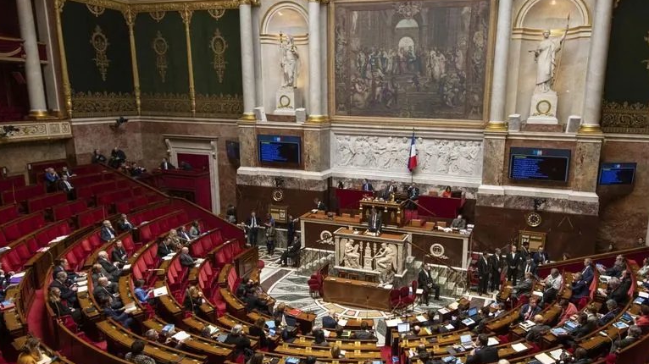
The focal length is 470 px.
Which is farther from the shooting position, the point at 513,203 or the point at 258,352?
the point at 513,203

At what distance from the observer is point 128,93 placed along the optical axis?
22.6m

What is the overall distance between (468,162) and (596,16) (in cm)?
657

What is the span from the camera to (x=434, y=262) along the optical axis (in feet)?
52.5

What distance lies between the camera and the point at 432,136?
59.7ft

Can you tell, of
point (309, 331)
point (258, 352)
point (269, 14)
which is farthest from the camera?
point (269, 14)

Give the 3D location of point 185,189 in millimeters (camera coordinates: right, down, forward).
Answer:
(-6235, 367, 22308)

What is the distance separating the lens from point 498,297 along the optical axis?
39.0 feet

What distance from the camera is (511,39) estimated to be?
16.6 meters

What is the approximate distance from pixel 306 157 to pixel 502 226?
826 centimetres

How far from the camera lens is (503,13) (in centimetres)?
1628

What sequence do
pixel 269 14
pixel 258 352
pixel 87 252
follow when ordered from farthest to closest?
pixel 269 14
pixel 87 252
pixel 258 352

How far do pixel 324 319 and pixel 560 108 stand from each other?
39.4 ft

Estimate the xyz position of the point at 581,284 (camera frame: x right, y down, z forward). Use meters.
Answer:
(6.29, 2.51, 10.70)

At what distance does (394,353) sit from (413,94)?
1151 cm

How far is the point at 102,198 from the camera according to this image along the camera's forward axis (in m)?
17.5

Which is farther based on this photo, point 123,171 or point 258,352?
point 123,171

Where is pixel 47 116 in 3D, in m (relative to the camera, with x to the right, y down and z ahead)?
(-10.43, -2.46, 19.37)

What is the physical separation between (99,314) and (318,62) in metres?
13.2

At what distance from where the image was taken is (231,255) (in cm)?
1520

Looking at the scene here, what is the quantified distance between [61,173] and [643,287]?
1870cm

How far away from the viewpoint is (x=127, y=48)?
22.5 m
